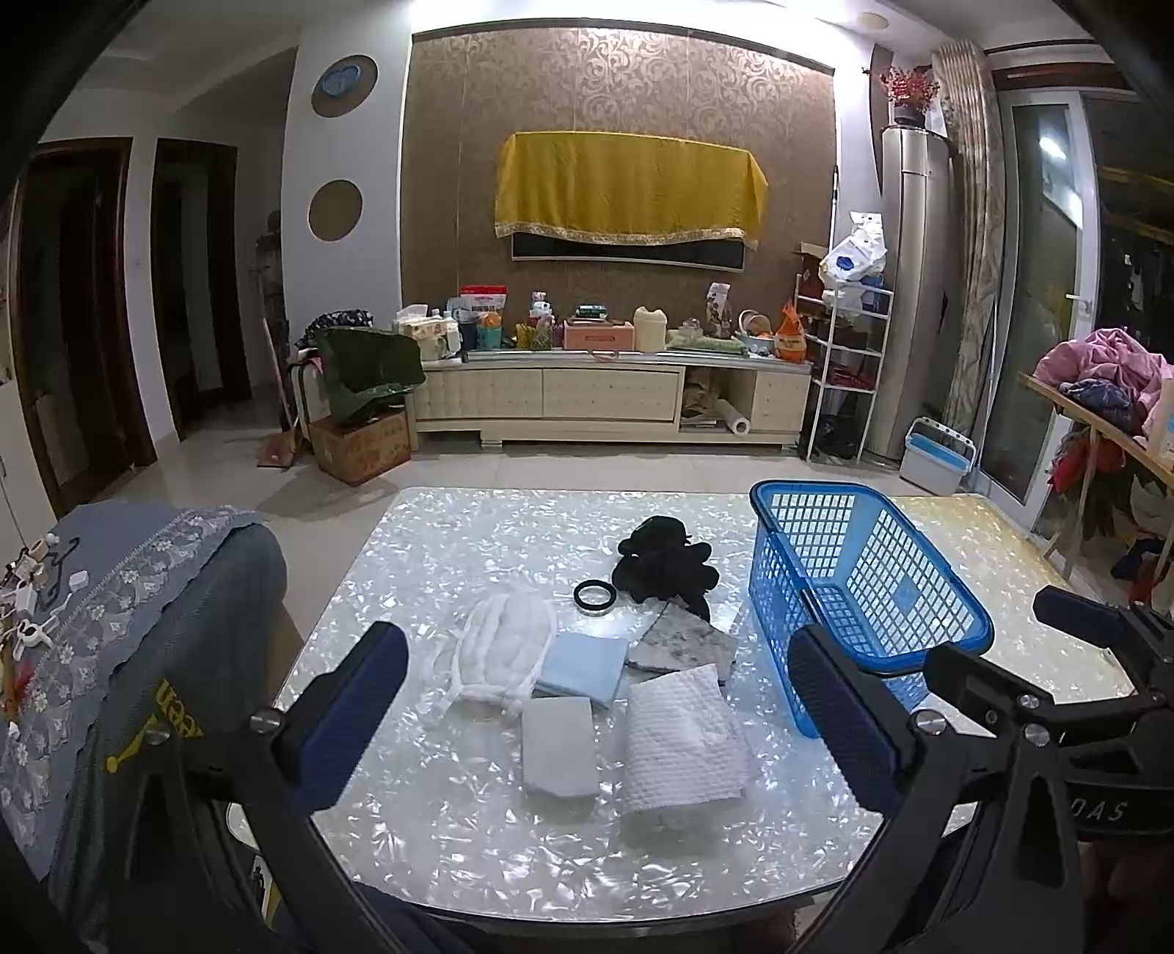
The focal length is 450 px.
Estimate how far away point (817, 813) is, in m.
0.258
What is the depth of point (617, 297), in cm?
185.6
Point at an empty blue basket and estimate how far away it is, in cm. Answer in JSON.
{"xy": [866, 587], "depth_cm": 45.0}
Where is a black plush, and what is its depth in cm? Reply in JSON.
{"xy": [664, 561], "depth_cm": 48.8}
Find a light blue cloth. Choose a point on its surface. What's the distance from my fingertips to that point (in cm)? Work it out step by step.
Where the fingertips would meet: at (592, 609), depth ≈ 13.1 cm
Light blue cloth: at (583, 664), depth ≈ 40.2 cm
Forward = object depth - fingertip depth = 40.2 - 13.1 = 27.1 cm
Right of the fingertips ≈ -0.9 cm
Down from the fingertips ≈ 12.8 cm
Distance = sqrt(forward^2 + right^2 + down^2) = sqrt(27.1^2 + (-0.9)^2 + 12.8^2) = 30.0 cm
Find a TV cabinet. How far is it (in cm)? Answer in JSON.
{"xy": [609, 396], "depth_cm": 175.3}
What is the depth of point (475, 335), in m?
1.630
